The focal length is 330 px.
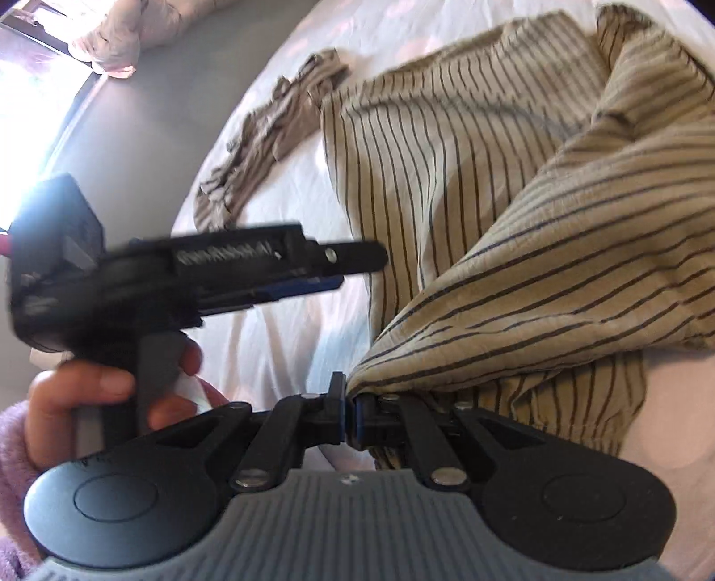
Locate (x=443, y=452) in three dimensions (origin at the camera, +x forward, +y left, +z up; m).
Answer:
(0.065, -0.020, -0.033)

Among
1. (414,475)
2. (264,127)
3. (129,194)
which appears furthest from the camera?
(129,194)

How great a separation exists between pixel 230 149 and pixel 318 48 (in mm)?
275

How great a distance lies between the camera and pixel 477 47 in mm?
236

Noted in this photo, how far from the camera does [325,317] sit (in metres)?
0.298

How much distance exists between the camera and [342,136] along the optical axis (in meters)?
0.314

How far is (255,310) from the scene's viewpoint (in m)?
0.363

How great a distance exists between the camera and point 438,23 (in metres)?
0.325

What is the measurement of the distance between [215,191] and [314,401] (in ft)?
1.608

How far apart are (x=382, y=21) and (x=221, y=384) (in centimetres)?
59.7

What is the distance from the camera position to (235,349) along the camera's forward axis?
1.200 ft

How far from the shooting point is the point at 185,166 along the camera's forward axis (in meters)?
1.271

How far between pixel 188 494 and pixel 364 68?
493 millimetres

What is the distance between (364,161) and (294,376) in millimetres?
206

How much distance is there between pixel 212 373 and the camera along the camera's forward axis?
0.381 meters

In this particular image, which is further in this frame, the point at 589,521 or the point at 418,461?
the point at 418,461

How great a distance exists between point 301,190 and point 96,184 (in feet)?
3.934

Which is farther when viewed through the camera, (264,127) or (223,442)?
(264,127)

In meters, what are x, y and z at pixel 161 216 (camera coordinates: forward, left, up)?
(1.259, 0.823, 0.364)

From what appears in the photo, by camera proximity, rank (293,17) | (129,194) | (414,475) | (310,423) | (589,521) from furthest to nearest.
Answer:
(293,17)
(129,194)
(310,423)
(414,475)
(589,521)

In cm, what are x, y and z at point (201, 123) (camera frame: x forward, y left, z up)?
(126.0, 67.9, 80.0)

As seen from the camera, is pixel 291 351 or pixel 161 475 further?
pixel 291 351

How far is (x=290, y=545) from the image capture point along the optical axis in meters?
0.040
